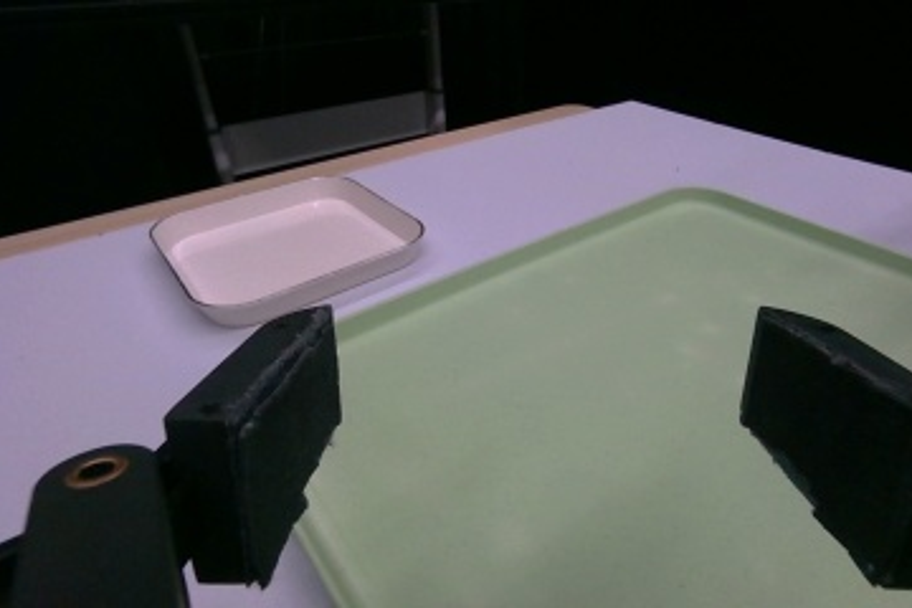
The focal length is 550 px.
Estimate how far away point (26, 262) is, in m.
0.388
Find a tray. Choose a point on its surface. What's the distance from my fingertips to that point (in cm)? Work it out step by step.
Where the fingertips would meet: pixel (540, 340), depth: about 11.4 cm
Tray: pixel (264, 252), depth: about 39.3 cm
Ahead = object depth - fingertip depth = 39.3 - 11.4 = 27.9 cm
Right of the fingertips: about -17.4 cm
Down from the fingertips: about -4.5 cm
Total distance = sqrt(ahead^2 + right^2 + down^2) = sqrt(27.9^2 + (-17.4)^2 + (-4.5)^2) = 33.2 cm
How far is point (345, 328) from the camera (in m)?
0.297
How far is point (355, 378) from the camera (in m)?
0.274
